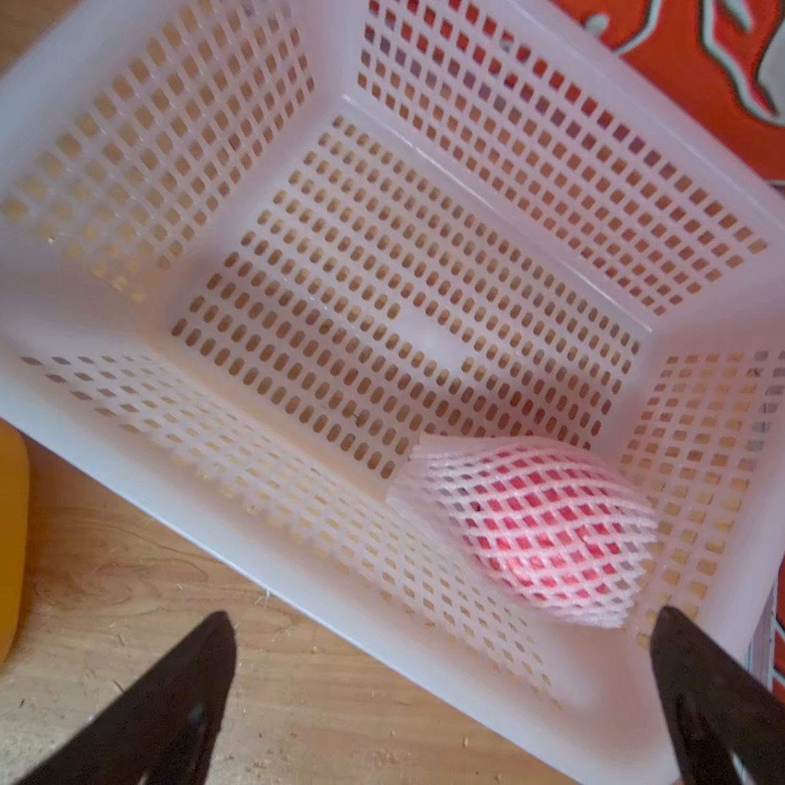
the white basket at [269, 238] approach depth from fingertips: 214 millimeters.
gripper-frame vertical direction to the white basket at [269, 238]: Up.
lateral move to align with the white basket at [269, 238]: Left: 110 millimeters.
